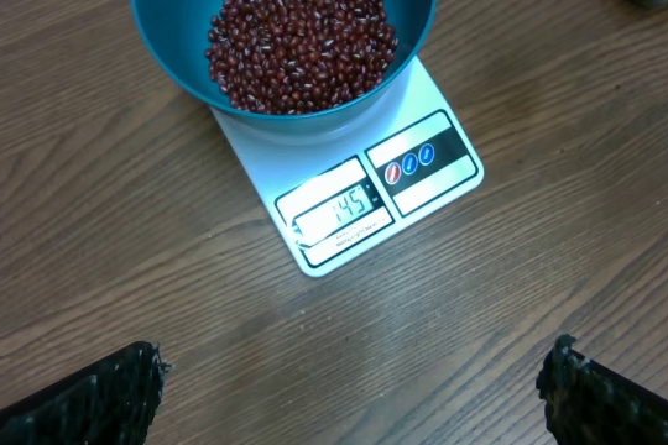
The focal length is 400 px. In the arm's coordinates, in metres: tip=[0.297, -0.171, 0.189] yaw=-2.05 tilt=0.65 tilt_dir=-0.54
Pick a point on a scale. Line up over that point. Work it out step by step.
Scale: pixel (442, 173)
Going straight down, the gripper lands at: (344, 323)
Error right in the image ≈ 0.070 m
Error up in the image ≈ 0.108 m
Image right, in the arm's axes = (cos(yaw), sin(yaw)) = (cos(-2.05), sin(-2.05)) = (-0.461, -0.887)
Image up, in the arm's axes = (-sin(yaw), cos(yaw)) = (0.887, -0.461)
Move = error right × image right + error up × image up = 0.070 × (-0.461, -0.887) + 0.108 × (0.887, -0.461) = (0.064, -0.112) m
Goal = tip + move = (0.297, -0.171) + (0.064, -0.112) = (0.361, -0.283) m
Length of the move = √(0.064² + (-0.112)²) = 0.129 m
Lined up before moving (within 0.02 m)? 0.129 ≥ 0.02, so no
